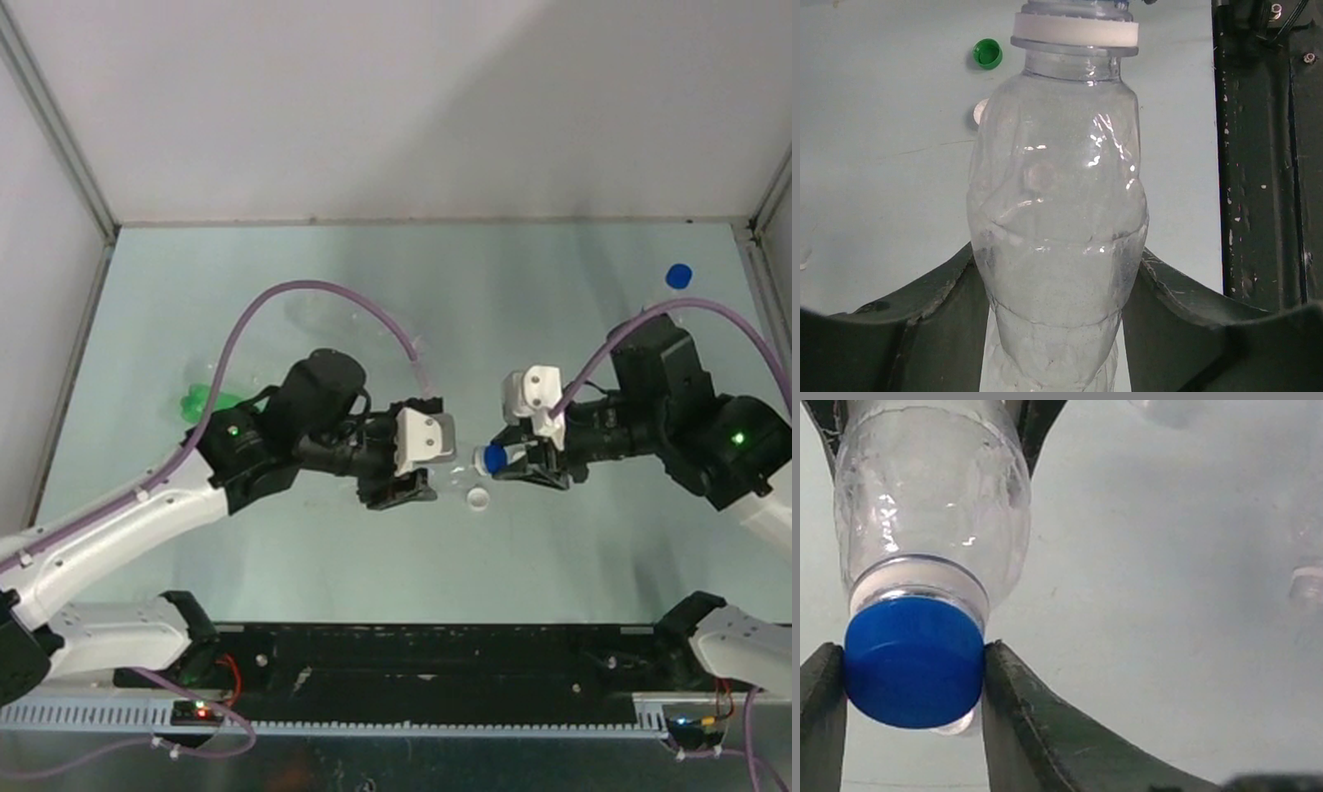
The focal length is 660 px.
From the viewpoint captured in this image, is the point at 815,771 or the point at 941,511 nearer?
the point at 815,771

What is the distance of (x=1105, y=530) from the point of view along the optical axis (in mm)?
470

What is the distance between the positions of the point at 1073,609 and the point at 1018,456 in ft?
0.92

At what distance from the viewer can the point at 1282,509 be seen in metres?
0.53

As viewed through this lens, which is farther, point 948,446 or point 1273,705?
point 1273,705

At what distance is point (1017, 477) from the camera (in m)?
0.17

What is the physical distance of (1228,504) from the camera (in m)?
0.51

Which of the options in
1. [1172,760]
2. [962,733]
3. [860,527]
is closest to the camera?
[860,527]

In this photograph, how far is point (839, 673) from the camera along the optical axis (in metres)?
0.13

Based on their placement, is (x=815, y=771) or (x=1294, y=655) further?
(x=1294, y=655)

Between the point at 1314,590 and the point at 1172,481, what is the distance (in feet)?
0.38

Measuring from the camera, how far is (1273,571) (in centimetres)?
51.4

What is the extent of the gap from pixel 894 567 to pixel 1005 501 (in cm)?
3.7

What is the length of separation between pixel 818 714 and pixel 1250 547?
0.45 m

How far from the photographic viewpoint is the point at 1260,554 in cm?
51.3

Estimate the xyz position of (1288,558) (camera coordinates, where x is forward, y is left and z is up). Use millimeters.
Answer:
(521, -160, 28)

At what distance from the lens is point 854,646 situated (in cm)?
12.7

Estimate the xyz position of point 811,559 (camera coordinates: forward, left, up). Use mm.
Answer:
(389, 155, 23)

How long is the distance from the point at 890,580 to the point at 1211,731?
0.37 m

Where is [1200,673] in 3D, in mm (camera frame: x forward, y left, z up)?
(474, -90, -52)

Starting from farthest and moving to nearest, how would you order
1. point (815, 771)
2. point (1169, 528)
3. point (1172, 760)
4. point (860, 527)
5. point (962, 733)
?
point (1169, 528) > point (1172, 760) > point (962, 733) > point (860, 527) > point (815, 771)

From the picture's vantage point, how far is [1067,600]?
1.471 ft

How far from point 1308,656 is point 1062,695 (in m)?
0.19
